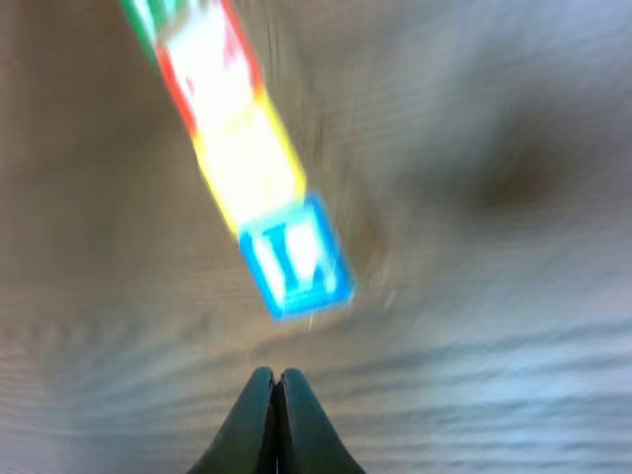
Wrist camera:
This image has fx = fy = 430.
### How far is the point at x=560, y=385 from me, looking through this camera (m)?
0.132 metres or so.

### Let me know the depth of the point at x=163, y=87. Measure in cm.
16.0 centimetres.

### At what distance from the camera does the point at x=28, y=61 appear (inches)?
Roughly 7.4 inches.

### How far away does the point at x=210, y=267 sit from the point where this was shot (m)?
Approximately 0.175 metres.

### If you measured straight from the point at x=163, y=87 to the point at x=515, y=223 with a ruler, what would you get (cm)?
Close to 13.2 centimetres.

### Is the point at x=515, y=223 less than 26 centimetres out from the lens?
yes

